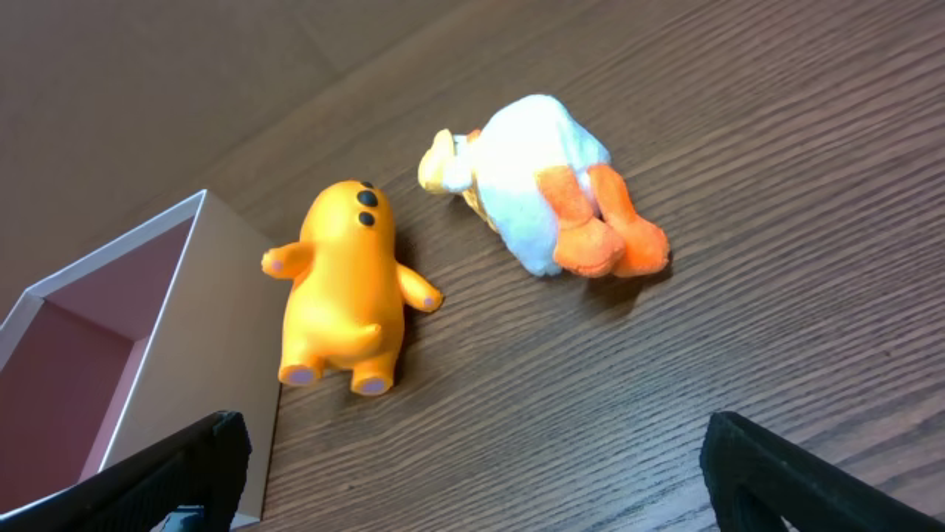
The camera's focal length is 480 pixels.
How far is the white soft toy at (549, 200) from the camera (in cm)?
24.2
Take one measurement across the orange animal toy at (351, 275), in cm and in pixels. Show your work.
True span ≈ 13.1 cm
Edges: (337, 184), (369, 393)
Apparent span = sqrt((369 - 337)^2 + (393 - 184)^2) = 211 px
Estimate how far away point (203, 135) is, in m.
0.603
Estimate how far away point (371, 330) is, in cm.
24.2
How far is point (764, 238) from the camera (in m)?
0.226
